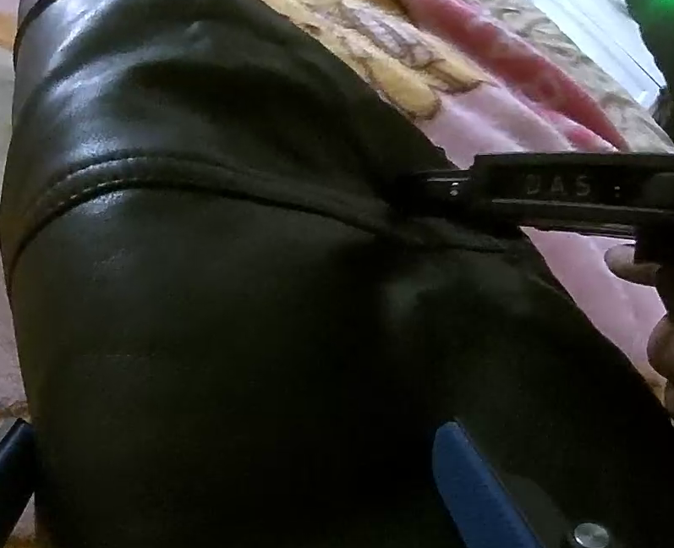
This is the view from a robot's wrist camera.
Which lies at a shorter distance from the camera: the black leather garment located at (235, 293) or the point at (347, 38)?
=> black leather garment located at (235, 293)
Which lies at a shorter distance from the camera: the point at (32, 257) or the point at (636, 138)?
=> point at (32, 257)
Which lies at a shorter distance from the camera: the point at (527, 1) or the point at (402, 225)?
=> point at (402, 225)
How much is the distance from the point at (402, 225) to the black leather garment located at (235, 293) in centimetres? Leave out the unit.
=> 7
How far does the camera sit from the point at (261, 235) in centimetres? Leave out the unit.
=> 13
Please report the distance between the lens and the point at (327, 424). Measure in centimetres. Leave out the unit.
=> 11
